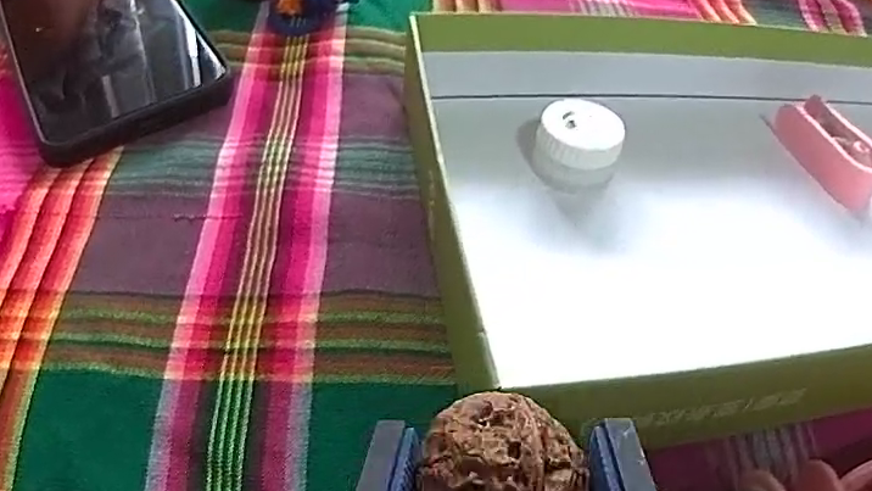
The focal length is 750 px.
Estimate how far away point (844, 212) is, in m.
0.251
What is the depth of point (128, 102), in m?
0.232
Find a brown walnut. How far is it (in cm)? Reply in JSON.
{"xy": [498, 478], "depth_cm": 10.5}
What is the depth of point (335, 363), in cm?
18.5
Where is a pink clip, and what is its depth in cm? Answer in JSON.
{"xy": [831, 151], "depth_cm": 25.1}
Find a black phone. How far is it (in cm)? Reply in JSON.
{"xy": [106, 39], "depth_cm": 25.3}
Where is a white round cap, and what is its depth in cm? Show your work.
Location: (577, 144)
Endpoints: (533, 131), (618, 159)
Size in pixels = √((618 - 533)² + (159 - 131)²) = 89 px
Real size ≈ 2.7 cm
Depth = focal length × real size / size in pixels = 750 × 2.7 / 89 = 22.8 cm
